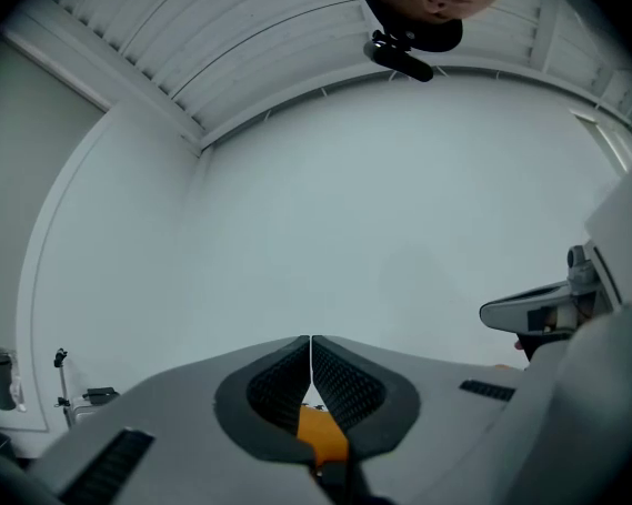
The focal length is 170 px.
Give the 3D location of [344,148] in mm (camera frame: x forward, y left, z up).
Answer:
(864, -167, 595)

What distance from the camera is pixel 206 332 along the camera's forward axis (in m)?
0.805

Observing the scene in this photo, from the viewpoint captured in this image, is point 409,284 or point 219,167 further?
point 219,167

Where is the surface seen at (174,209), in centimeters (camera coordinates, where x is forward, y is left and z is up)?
(110.9, 115.9, 36.8)

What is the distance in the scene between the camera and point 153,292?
858 mm

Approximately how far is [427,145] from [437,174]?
200 mm

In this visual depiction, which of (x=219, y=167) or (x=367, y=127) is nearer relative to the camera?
(x=367, y=127)

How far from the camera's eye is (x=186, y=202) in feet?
3.964

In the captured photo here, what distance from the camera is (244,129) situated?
1329mm

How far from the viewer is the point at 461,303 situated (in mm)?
491

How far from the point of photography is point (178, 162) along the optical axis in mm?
1137

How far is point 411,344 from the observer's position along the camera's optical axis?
512mm

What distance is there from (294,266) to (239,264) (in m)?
0.339

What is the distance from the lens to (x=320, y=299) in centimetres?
67.2

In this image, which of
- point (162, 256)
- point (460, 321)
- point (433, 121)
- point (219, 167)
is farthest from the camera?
point (219, 167)

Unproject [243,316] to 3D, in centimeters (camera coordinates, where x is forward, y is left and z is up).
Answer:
(75.8, 35.8, -32.1)

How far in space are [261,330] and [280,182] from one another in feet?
2.669

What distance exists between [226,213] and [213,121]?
117.1 cm

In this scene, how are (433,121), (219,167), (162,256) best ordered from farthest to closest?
(219,167) > (162,256) > (433,121)

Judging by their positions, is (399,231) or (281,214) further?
(281,214)

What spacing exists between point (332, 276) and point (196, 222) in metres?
1.156

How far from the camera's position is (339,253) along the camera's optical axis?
2.307ft

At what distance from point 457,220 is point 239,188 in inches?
49.22
